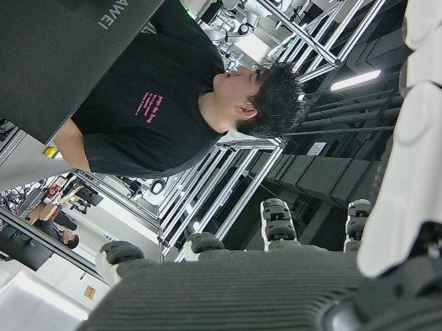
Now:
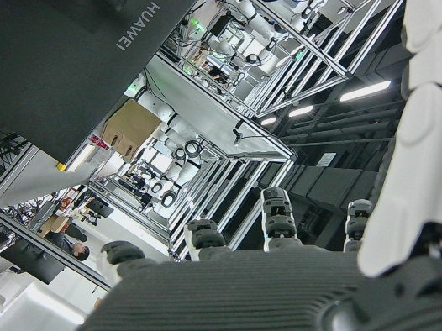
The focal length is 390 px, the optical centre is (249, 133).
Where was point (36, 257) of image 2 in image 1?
[24, 244]
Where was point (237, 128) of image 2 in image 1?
hidden
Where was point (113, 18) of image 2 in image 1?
out of view
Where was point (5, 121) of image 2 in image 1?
out of view
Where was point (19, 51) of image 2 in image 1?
out of view
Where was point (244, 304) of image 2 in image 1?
moved
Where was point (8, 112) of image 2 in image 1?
out of view
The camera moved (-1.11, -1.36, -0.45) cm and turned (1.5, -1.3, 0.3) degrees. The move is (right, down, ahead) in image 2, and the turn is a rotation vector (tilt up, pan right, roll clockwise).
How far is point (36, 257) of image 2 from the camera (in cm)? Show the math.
Same point in image 1: (24, 244)
Lens distortion: small
With the camera's turn undone = (24, 244) rotated by (-1.5, 1.3, -0.3) degrees = (35, 255)
Parallax in y = 255 - 257 = -2 px, too small to triangulate
Depth by eye ~ 225.0 cm
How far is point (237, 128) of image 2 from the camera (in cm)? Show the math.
Same point in image 1: hidden, so can't triangulate
Depth by eye ~ 256.3 cm
